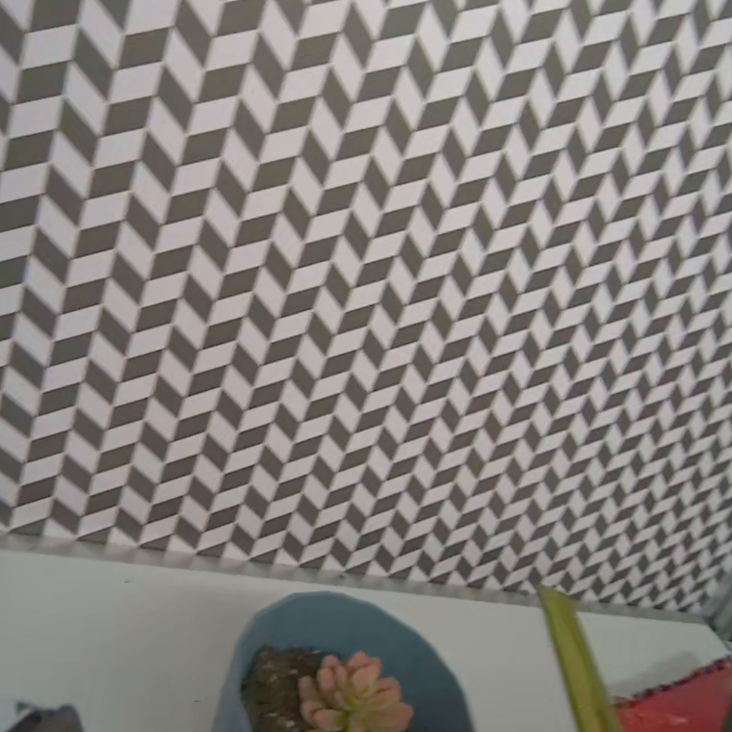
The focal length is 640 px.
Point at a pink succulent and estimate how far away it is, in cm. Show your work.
Position in the image: (352, 708)
Endpoints: (304, 719), (413, 713)
Size in the image = sqrt((413 - 304)^2 + (719 - 713)^2) = 109 px
Real size: about 6.0 cm
Distance = focal length * real size / size in the image = 640 * 6.0 / 109 = 35.2 cm
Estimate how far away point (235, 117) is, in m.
0.43
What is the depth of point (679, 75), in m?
0.51
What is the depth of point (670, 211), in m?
0.57
